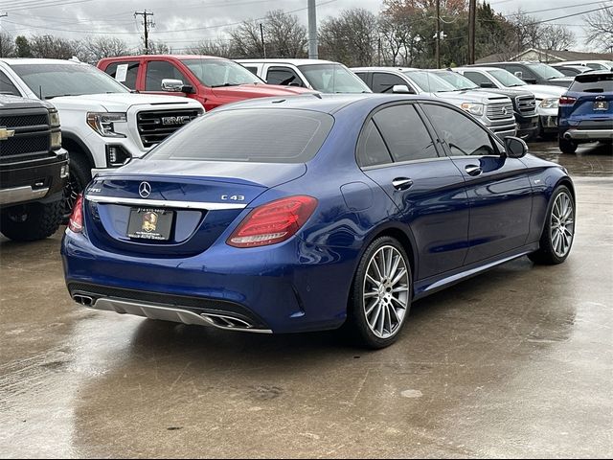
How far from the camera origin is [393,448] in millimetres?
3816

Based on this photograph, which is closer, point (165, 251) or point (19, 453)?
point (19, 453)

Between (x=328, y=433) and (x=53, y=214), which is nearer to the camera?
(x=328, y=433)

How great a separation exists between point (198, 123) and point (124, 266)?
5.09ft

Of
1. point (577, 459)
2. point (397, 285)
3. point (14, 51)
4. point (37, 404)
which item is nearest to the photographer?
point (577, 459)

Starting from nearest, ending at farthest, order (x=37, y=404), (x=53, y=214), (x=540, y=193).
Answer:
(x=37, y=404), (x=540, y=193), (x=53, y=214)

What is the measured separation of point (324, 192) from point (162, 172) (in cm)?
97

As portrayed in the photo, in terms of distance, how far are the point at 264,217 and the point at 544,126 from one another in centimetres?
1686

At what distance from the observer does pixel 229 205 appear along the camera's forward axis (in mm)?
4703

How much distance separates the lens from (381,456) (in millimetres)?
3732

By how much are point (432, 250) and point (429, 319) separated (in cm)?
52

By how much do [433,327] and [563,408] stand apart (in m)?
1.56

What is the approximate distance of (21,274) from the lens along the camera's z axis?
7.71 m

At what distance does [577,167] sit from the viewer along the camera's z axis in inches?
603

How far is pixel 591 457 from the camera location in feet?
12.1

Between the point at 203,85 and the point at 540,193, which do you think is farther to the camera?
the point at 203,85

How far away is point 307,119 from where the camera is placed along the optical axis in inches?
220

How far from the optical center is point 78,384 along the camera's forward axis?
476cm

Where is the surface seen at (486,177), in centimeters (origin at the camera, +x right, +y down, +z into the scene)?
(133, -39, 637)

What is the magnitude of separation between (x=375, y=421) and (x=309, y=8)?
16760 millimetres

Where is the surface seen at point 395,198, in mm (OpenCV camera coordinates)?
(552, -194, 5352)

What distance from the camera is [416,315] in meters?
6.01

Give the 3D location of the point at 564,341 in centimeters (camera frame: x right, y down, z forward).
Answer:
(160, 69, 532)
